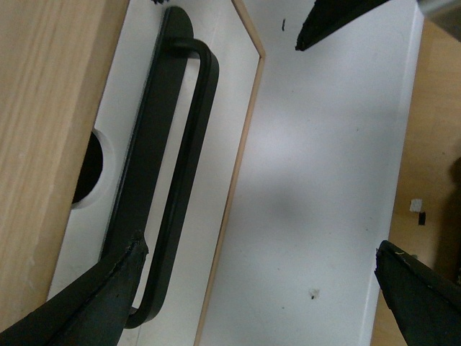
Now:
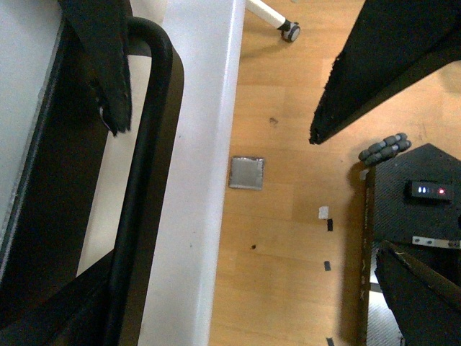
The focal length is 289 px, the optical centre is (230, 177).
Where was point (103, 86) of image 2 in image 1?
moved
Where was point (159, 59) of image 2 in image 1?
moved
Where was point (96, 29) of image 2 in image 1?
moved
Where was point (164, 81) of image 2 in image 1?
moved
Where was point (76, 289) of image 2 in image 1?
on the gripper
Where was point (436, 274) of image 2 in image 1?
on the gripper
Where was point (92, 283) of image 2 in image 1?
on the gripper
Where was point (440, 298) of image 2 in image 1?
on the gripper
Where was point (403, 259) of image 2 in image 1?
on the gripper
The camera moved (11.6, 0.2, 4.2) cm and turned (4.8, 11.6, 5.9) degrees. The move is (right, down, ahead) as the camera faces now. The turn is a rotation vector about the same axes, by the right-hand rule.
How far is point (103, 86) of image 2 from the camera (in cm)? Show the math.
Match in image 1: it moved, so can't triangulate
Depth by eye ≈ 8.8 cm
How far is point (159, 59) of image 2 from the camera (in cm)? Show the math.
Match in image 1: it moved, so can't triangulate
Depth by eye ≈ 9.0 cm
